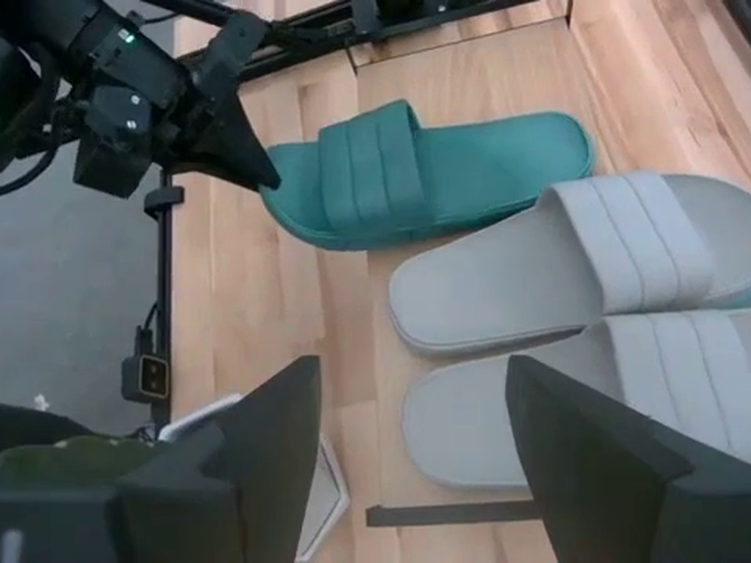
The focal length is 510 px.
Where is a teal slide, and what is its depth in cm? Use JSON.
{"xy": [396, 182], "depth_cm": 36.5}
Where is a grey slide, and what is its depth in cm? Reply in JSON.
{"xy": [639, 241], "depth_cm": 30.9}
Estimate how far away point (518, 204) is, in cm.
37.4
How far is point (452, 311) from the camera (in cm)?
35.3
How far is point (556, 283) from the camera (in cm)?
34.5
